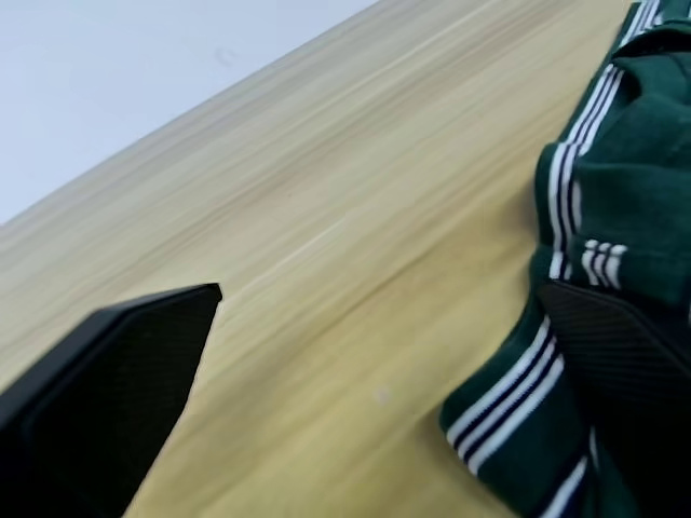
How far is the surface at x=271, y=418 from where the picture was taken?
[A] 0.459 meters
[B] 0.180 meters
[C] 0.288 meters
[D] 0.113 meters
[D]
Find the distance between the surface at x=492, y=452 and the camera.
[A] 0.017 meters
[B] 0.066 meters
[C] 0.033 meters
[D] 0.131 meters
[B]
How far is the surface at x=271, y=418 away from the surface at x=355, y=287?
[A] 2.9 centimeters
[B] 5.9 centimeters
[B]
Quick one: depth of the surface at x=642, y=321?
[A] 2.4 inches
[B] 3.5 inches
[A]
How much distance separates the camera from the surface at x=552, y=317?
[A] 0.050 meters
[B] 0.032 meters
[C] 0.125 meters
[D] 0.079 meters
[D]
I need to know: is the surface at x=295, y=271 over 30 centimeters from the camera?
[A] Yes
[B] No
[B]
